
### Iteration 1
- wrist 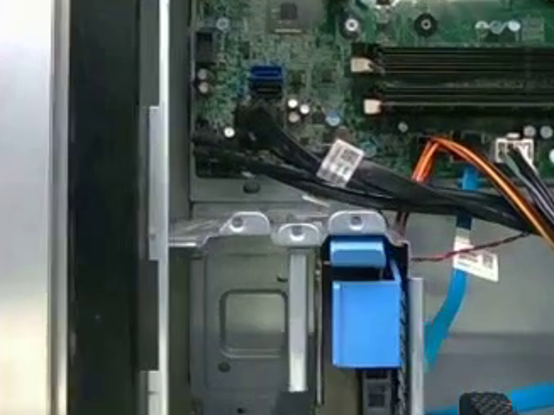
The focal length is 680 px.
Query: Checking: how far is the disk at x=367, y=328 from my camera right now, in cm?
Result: 20.6 cm
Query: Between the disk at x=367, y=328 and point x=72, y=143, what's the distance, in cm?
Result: 10.1 cm

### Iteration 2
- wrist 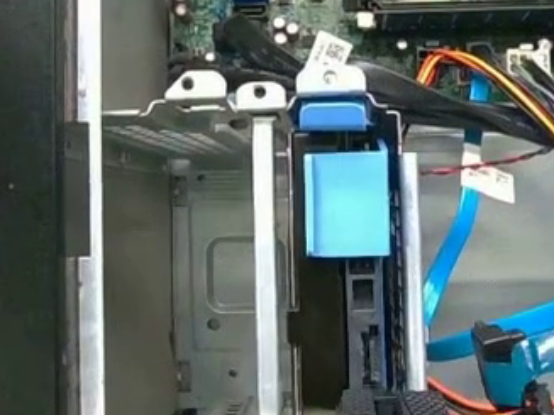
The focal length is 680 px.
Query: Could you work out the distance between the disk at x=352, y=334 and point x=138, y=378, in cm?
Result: 11.4 cm
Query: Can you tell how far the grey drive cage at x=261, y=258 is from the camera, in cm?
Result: 17.3 cm
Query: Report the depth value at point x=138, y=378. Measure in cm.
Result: 25.7 cm

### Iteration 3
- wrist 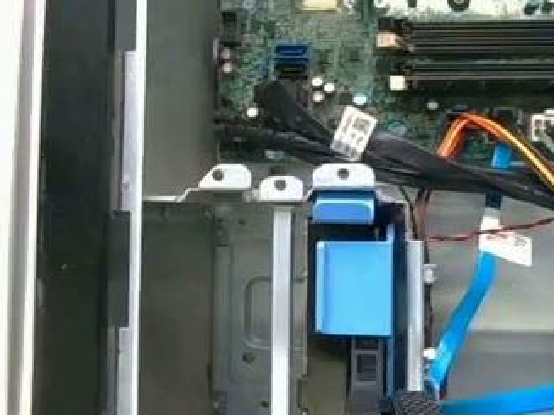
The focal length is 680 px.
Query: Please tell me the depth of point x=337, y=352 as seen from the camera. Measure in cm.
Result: 19.4 cm
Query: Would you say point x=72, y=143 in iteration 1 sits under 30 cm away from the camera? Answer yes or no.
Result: Yes

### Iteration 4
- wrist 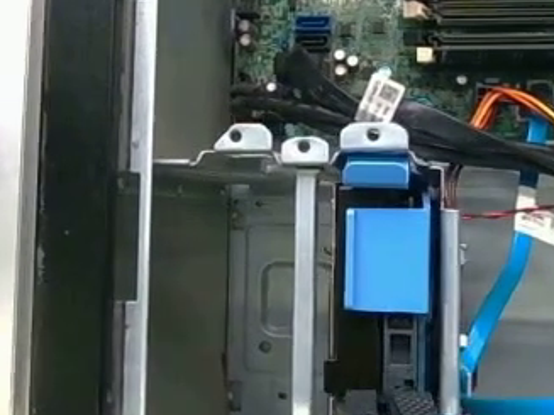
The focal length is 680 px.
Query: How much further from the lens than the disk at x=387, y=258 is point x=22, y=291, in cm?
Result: 20.0 cm
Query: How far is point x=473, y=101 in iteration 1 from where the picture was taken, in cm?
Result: 32.7 cm
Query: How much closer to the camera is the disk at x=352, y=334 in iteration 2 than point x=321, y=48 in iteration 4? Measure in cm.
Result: 13.6 cm
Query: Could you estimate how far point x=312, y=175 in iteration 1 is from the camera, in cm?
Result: 28.3 cm
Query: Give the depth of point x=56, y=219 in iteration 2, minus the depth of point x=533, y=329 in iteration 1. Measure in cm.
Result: -19.9 cm
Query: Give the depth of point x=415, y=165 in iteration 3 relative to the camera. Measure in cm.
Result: 25.9 cm
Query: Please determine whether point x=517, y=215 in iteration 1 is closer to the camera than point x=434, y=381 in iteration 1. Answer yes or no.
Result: Yes
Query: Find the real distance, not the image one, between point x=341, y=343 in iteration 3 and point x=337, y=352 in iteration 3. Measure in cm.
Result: 0.3 cm
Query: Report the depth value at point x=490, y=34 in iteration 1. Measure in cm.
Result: 33.6 cm
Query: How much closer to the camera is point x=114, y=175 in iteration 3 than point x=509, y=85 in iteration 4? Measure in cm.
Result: 8.0 cm
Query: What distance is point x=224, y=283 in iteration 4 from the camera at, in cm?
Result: 32.7 cm
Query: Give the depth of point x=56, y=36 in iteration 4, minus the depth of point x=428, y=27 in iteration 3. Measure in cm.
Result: -14.3 cm
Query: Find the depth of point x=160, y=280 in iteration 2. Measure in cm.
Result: 30.5 cm
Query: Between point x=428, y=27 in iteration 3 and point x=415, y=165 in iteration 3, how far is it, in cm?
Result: 9.0 cm
